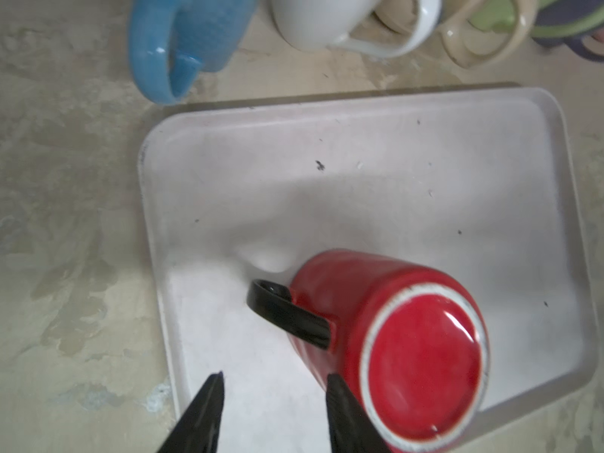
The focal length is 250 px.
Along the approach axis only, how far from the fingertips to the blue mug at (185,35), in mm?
95
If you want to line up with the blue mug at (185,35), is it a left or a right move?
left
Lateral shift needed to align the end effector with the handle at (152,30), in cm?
left by 4.8
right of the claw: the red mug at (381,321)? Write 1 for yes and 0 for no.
1
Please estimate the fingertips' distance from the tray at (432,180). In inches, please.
7.4
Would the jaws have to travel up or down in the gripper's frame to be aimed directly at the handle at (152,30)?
up
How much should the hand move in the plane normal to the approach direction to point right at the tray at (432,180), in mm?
right by 126, up by 21
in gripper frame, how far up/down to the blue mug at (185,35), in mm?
up by 108
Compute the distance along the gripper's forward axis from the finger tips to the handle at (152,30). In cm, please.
5.5
